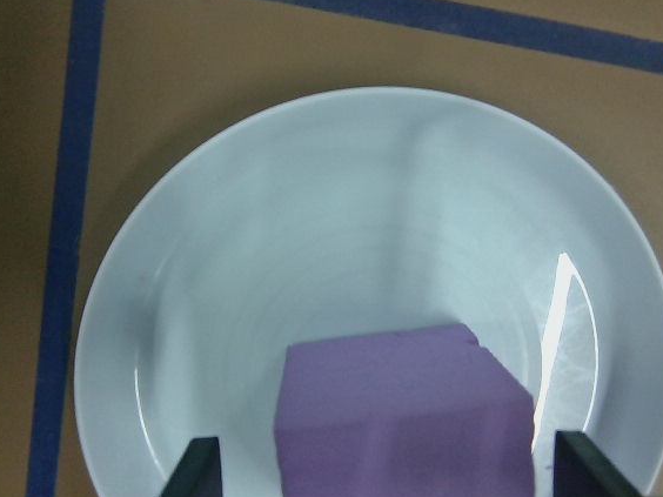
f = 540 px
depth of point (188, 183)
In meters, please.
0.177 meters

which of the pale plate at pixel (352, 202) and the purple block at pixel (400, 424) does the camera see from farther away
the pale plate

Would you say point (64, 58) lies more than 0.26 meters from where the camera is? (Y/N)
N

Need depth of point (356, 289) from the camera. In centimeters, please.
19.1 centimeters

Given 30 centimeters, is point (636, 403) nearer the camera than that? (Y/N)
Y

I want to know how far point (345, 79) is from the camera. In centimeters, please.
18.5 centimeters

